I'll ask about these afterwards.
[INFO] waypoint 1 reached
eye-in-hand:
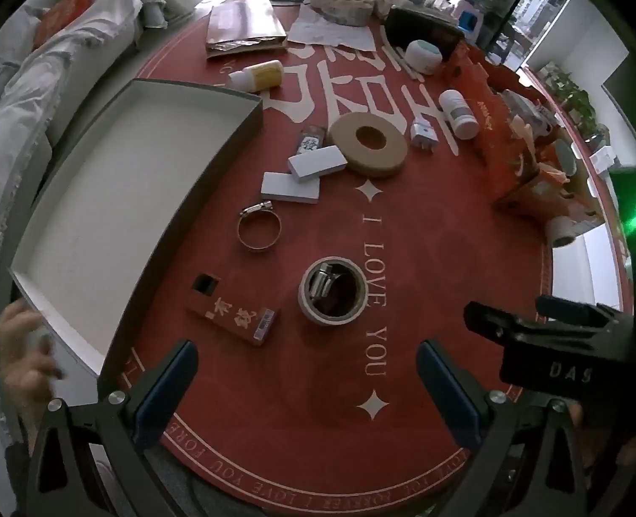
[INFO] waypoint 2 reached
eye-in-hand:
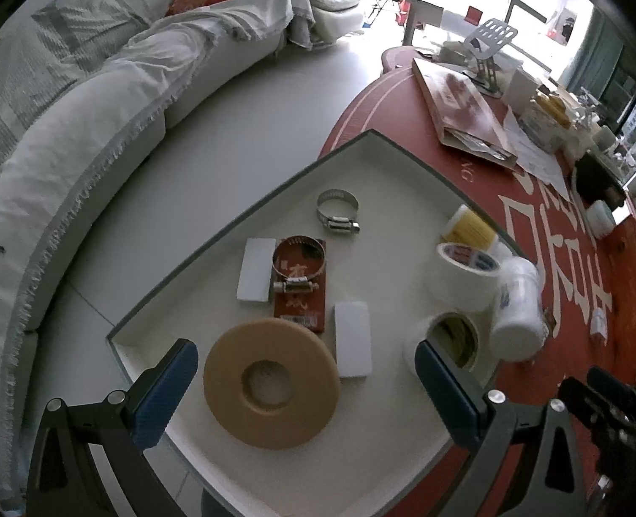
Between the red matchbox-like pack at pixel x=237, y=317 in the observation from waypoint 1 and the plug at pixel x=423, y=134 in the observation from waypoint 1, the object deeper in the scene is the plug.
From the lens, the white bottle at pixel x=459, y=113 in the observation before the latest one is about 264 mm away.
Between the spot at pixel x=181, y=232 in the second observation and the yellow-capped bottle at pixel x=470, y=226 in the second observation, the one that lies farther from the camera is the spot at pixel x=181, y=232 in the second observation.
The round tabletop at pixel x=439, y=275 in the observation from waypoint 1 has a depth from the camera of 227 mm.
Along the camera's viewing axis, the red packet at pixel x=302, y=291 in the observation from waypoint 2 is 172 mm out.
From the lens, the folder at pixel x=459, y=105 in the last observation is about 298 mm away.
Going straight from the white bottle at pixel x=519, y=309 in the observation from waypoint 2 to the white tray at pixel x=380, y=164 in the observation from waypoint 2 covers 179 mm.
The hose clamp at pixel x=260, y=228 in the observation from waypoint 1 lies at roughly 214 mm from the camera.
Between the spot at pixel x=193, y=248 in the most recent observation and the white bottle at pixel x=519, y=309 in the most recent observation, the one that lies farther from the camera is the spot at pixel x=193, y=248 in the most recent observation.
